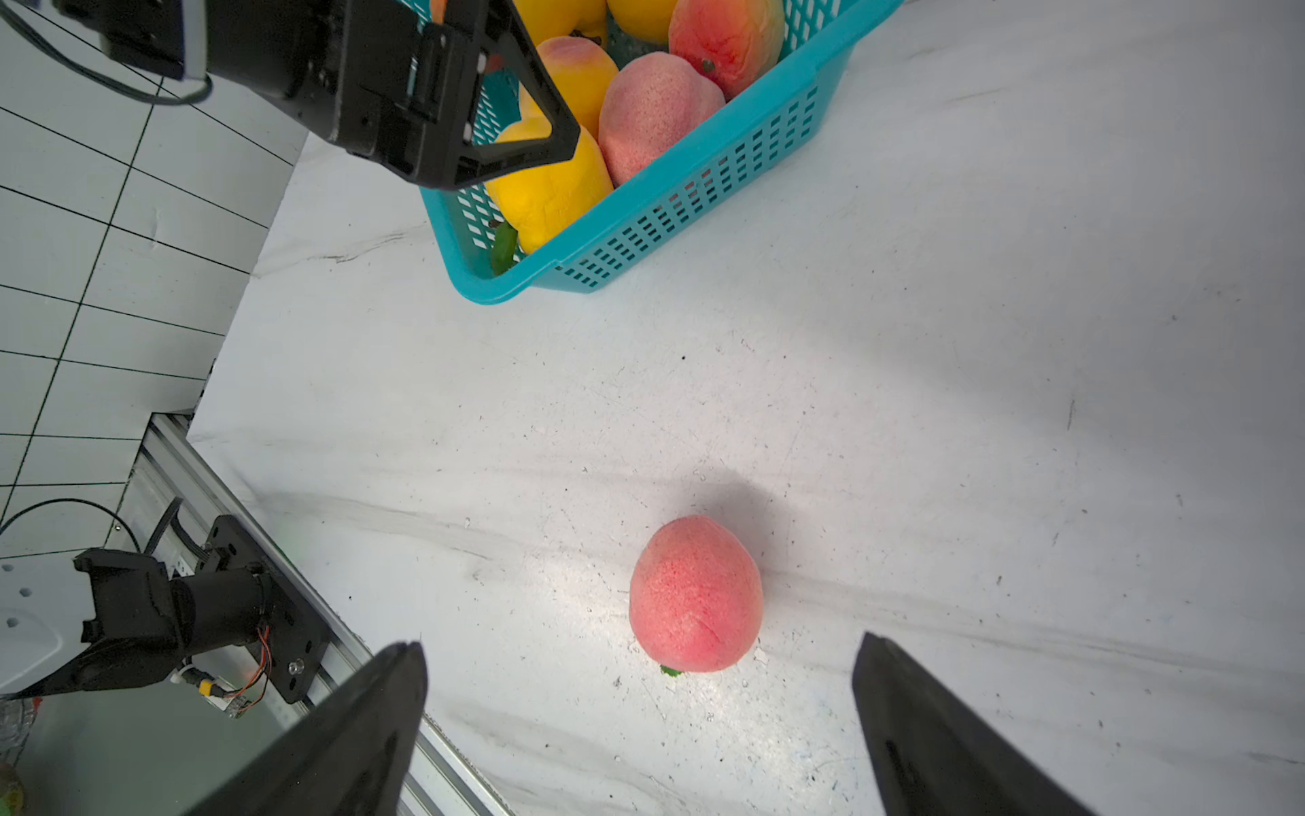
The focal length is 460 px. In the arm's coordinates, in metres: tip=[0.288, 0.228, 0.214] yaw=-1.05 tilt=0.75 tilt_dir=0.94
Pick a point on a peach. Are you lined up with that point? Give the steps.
Peach: at (695, 587)
Going straight down, the gripper lands at: (741, 577)
Gap right in the picture ≈ -0.020 m
Gap up in the picture ≈ -0.003 m
Picture right, in the arm's axes = (cos(yaw), sin(yaw)) = (cos(-1.05), sin(-1.05)) = (0.498, -0.867)
Picture up, in the arm's axes = (-sin(yaw), cos(yaw)) = (0.867, 0.498)
Move = gap right × picture right + gap up × picture up = -0.020 × (0.498, -0.867) + (-0.003) × (0.867, 0.498) = (-0.013, 0.016) m
Target = tip + move = (0.288, 0.228) + (-0.013, 0.016) = (0.275, 0.244) m
Length of the move = √((-0.013)² + 0.016²) = 0.021 m
Lined up (within 0.02 m)? 0.021 ≥ 0.02, so no
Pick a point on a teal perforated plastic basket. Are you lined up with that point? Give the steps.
Teal perforated plastic basket: at (790, 92)
Going straight down, the gripper lands at: (741, 577)
Gap right in the picture ≈ 0.039 m
Gap up in the picture ≈ 0.198 m
Picture right, in the arm's axes = (cos(yaw), sin(yaw)) = (cos(-1.05), sin(-1.05)) = (0.498, -0.867)
Picture up, in the arm's axes = (-sin(yaw), cos(yaw)) = (0.867, 0.498)
Move = gap right × picture right + gap up × picture up = 0.039 × (0.498, -0.867) + 0.198 × (0.867, 0.498) = (0.191, 0.065) m
Target = tip + move = (0.288, 0.228) + (0.191, 0.065) = (0.479, 0.293) m
Length of the move = √(0.191² + 0.065²) = 0.202 m
Lined up (within 0.02 m)? 0.202 ≥ 0.02, so no
